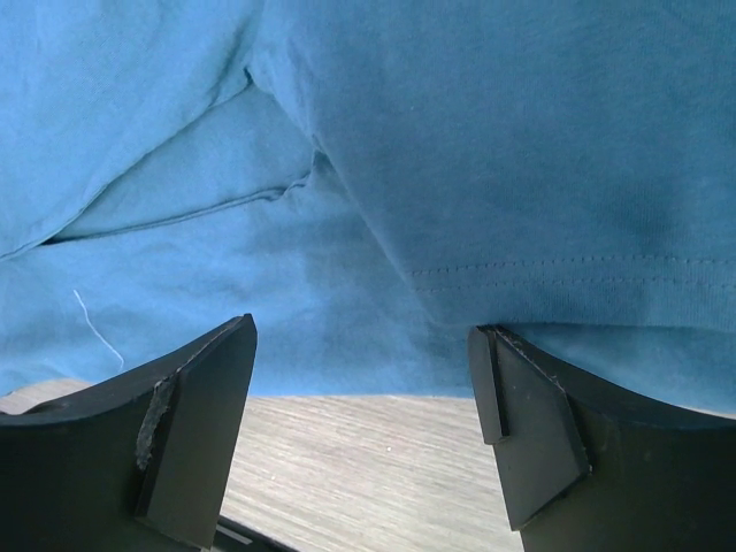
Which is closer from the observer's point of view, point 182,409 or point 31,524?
point 31,524

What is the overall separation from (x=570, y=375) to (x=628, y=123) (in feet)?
0.21

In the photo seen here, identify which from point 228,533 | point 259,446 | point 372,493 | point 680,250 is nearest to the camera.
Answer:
point 680,250

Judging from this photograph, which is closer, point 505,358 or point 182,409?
point 182,409

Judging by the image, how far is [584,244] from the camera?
12.3 centimetres

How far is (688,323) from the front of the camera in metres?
0.12

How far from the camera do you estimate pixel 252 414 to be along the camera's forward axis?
9.75 inches

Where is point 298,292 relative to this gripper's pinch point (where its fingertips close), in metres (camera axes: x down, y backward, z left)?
(-0.011, -0.039, 0.027)

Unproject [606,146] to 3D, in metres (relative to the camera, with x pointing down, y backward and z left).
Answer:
(-0.033, -0.114, -0.060)

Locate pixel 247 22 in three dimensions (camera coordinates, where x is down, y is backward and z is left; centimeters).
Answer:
(-8.5, -15.0, 4.1)

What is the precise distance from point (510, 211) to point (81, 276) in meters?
0.25

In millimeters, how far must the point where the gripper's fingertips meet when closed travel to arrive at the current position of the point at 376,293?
24

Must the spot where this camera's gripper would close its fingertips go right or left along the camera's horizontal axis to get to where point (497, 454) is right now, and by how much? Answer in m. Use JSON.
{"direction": "right", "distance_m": 0.038}

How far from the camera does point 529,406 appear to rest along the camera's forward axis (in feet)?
0.33

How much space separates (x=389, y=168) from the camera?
13.4 centimetres

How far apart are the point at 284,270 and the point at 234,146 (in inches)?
2.13

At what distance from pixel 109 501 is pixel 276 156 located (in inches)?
5.20

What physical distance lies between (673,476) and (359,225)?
0.12 metres

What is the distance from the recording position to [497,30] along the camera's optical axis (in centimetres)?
11.5

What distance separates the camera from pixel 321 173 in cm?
15.7

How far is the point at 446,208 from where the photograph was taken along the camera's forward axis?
13.4 centimetres

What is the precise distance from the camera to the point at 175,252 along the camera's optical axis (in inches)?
8.60

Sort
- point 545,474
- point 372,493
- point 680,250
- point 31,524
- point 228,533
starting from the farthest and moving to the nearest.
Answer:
point 228,533 → point 372,493 → point 680,250 → point 545,474 → point 31,524

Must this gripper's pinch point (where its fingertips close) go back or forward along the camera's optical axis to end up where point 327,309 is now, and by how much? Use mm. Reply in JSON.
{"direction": "forward", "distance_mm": 34}

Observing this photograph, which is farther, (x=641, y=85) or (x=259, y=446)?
(x=259, y=446)

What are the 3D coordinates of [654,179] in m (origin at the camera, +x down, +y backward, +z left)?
(-0.024, -0.111, -0.071)

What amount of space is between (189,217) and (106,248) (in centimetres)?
7.3
